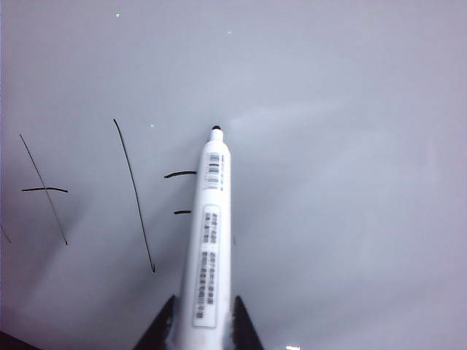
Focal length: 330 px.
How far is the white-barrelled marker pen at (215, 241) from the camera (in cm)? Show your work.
True span ~ 1.3 cm
Opposite edges: (190, 238), (231, 243)
Apparent span = sqrt((231 - 190)**2 + (243 - 238)**2) = 41 px
Distance from the camera = focal length * true span / apparent span = 330 * 1.3 / 41 = 10.5 cm
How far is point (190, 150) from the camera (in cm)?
19.4
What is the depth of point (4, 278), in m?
0.412
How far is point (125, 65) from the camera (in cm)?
18.5
